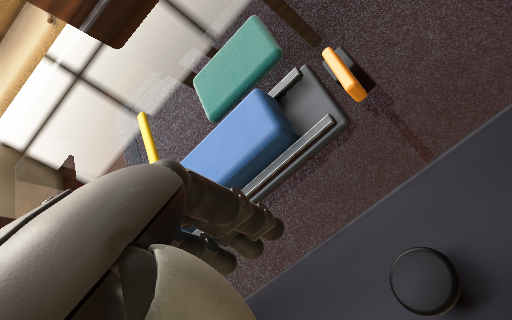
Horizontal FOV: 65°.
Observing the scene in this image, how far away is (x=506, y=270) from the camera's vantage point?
270mm

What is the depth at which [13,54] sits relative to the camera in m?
2.27

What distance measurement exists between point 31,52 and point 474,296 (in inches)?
92.06

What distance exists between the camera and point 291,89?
1.453ft

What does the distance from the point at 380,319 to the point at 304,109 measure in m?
0.21

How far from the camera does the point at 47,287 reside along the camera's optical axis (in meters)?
0.06

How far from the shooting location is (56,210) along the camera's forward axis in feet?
0.25

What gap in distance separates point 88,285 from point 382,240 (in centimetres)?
29.9

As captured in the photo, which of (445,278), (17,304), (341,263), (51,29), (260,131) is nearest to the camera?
(17,304)

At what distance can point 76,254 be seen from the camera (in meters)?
0.07

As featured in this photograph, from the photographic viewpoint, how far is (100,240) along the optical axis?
0.07 m

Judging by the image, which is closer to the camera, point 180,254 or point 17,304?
point 17,304

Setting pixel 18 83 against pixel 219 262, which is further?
pixel 18 83

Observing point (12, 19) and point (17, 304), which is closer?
point (17, 304)

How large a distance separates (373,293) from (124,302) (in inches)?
11.38

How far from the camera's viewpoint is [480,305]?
0.27 m

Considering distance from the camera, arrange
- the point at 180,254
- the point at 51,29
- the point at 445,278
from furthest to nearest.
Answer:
the point at 51,29, the point at 445,278, the point at 180,254

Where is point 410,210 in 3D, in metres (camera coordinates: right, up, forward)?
(0.124, -0.041, 0.321)

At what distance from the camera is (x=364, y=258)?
334 millimetres

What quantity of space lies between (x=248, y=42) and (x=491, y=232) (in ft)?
1.13

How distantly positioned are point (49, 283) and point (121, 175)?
0.04m

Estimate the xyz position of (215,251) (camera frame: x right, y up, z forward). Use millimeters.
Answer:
(-18, -41, 177)

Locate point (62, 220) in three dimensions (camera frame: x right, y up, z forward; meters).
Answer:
(-0.035, -0.011, 0.072)
